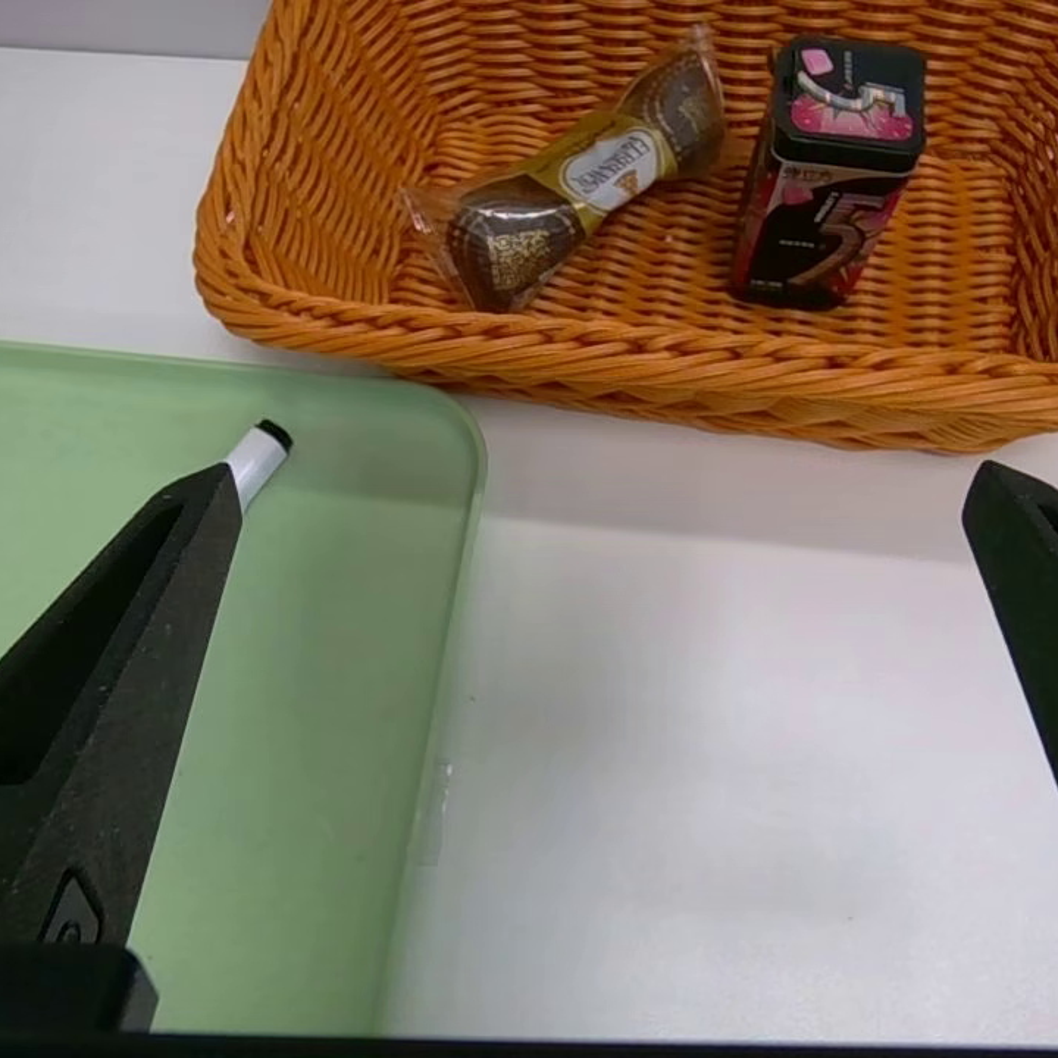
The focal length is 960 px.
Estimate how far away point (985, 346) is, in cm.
33.8
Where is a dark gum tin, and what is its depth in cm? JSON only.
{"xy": [828, 168], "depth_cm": 27.8}
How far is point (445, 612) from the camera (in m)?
0.320
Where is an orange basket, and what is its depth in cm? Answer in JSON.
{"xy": [742, 366], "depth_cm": 25.0}
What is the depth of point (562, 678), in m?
0.313
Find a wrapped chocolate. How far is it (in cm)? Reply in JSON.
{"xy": [560, 190], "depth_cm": 32.5}
